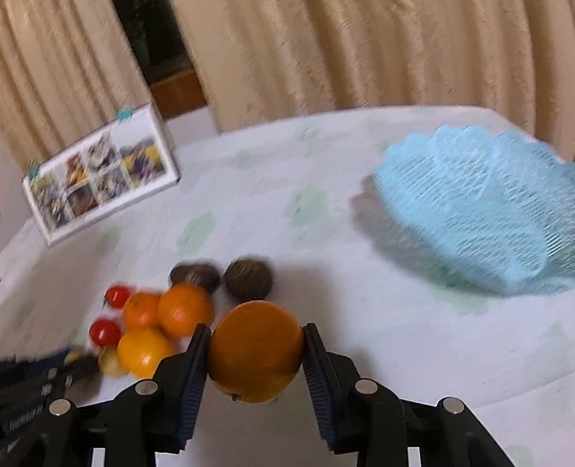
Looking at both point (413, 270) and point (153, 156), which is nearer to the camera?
point (413, 270)

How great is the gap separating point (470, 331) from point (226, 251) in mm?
216

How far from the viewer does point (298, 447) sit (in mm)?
125

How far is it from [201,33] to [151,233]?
52.1 cm

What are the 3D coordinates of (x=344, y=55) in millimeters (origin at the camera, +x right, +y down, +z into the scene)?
(134, -387, 553)

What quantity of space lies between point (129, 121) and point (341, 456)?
507 millimetres

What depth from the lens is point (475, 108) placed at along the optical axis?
0.453m

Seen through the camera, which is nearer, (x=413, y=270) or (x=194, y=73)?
(x=413, y=270)

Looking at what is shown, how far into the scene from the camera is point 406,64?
0.572 meters

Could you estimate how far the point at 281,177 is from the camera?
37.0 cm

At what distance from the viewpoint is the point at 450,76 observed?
63.5cm

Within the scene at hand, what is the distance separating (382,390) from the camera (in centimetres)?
7.2

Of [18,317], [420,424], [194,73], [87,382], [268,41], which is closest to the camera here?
[420,424]

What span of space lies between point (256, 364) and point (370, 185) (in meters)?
0.257

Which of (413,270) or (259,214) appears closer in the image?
(413,270)

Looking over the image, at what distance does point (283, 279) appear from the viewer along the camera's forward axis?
0.228 meters

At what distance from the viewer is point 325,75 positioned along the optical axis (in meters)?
0.681

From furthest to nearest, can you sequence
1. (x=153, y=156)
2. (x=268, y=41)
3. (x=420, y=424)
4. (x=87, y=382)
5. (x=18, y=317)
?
(x=268, y=41), (x=153, y=156), (x=18, y=317), (x=87, y=382), (x=420, y=424)

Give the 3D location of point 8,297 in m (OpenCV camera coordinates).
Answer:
(-0.460, 0.095, 0.318)

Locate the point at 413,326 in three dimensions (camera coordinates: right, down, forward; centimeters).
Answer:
(8.1, 5.7, 16.8)

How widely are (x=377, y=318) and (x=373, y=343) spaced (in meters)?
0.019

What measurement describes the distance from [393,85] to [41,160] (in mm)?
1112

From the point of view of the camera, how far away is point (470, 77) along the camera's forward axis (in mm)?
598
